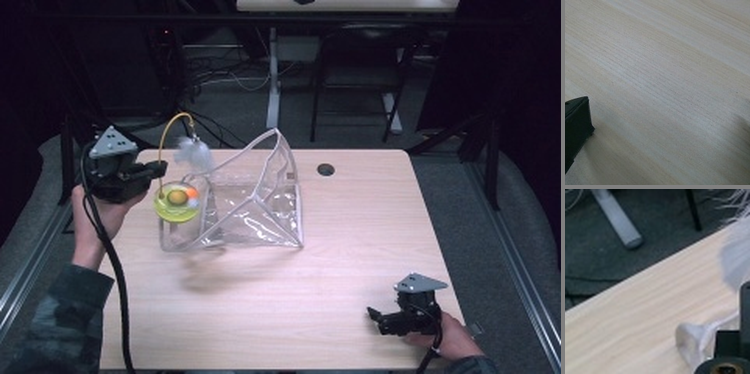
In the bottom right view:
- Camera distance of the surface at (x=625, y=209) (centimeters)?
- 178.2 centimeters
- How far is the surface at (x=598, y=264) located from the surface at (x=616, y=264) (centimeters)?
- 7.5 centimeters
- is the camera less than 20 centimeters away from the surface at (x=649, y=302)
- no
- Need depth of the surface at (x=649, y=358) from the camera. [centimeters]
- 43.6 centimeters
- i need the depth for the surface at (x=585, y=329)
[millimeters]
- 493 millimeters
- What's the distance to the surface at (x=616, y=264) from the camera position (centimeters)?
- 156.5 centimeters
